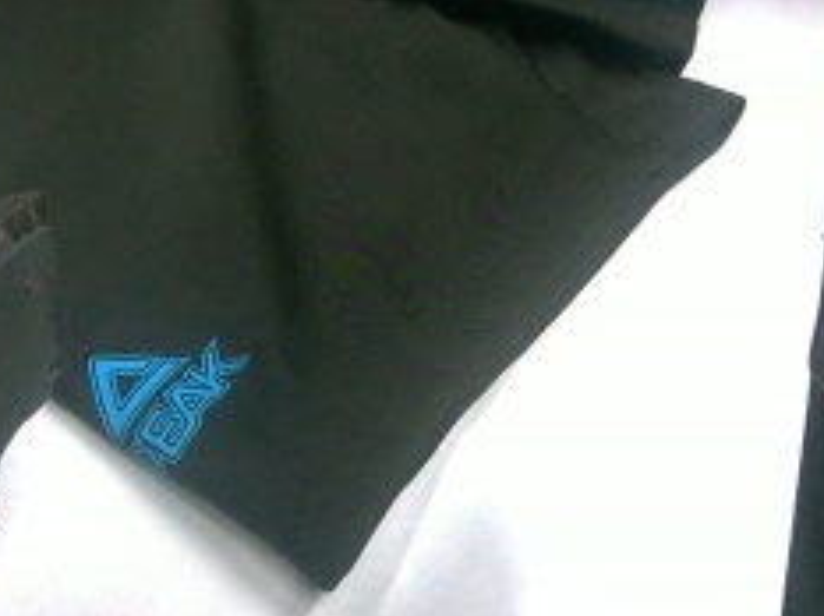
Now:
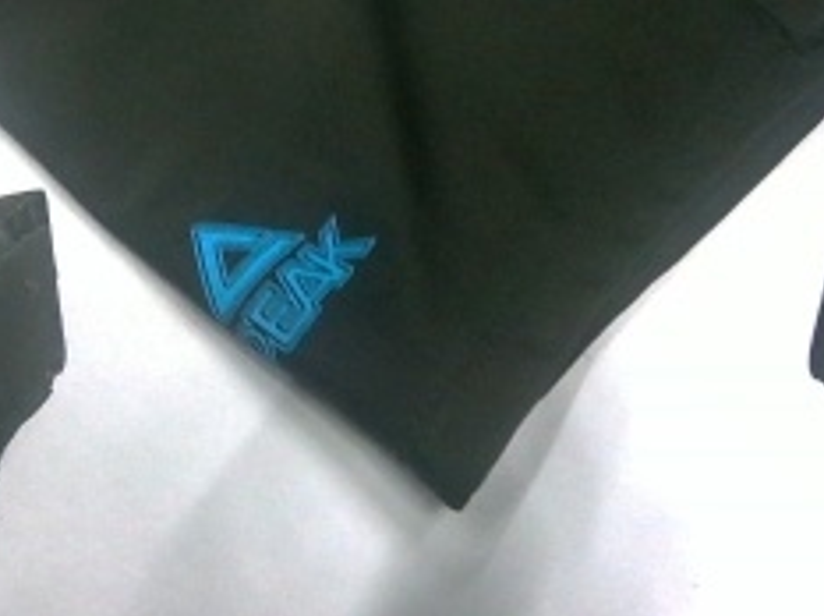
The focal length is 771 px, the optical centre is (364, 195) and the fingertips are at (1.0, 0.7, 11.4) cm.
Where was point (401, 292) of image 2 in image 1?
[272, 399]
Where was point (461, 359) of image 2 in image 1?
[330, 453]
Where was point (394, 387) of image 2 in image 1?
[269, 485]
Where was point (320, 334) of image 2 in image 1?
[202, 444]
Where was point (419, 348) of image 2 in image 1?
[290, 448]
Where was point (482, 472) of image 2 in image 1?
[354, 555]
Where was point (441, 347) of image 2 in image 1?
[311, 444]
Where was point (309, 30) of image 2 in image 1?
[192, 174]
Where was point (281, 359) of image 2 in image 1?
[169, 470]
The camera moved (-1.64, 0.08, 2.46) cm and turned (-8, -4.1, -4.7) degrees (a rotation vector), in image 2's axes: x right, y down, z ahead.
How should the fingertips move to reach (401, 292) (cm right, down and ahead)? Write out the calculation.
Match in image 1: (272, 399)
Lens distortion: small
Corrected for the turn = (272, 399) rotated by (8, 4.1, 4.7) degrees = (318, 281)
Disparity in x = 318 - 401 = -83 px
Pixels from centre = 318 - 364 = -46 px
Depth = (focal length * move right - pixels from centre * move ahead) / disparity = (771 * (-1.64) - (-46) * 2.46) / (-83) = (-1264.44 - (-113.16)) / (-83) = -1151.28 / (-83) = 13.9 cm
Right of the camera = (x - centre x) * depth / focal length = (401 - 364) * 13.9 / 771 = 0.7 cm
Down from the camera = (y - centre y) * depth / focal length = (292 - 195) * 13.9 / 771 = 1.7 cm
Offset = (right, down, depth) - fingertips = (0.7, 1.7, 13.9) - (1.0, 0.7, 11.4) = (-0.3, 1.0, 2.5) cm
Is that point where the fingertips would close? no
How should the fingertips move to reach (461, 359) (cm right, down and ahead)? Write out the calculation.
Match in image 1: (330, 453)
Lens distortion: small
Corrected for the turn = (330, 453) rotated by (8, 4.1, 4.7) degrees = (370, 336)
Disparity in x = 370 - 461 = -91 px
Pixels from centre = 370 - 364 = 6 px
Depth = (focal length * move right - pixels from centre * move ahead) / disparity = (771 * (-1.64) - 6 * 2.46) / (-91) = (-1264.44 - 14.76) / (-91) = -1279.2 / (-91) = 14.1 cm
Right of the camera = (x - centre x) * depth / focal length = (461 - 364) * 14.1 / 771 = 1.8 cm
Down from the camera = (y - centre y) * depth / focal length = (359 - 195) * 14.1 / 771 = 3.0 cm
Offset = (right, down, depth) - fingertips = (1.8, 3.0, 14.1) - (1.0, 0.7, 11.4) = (0.8, 2.3, 2.7) cm
Is that point where the fingertips would close? no
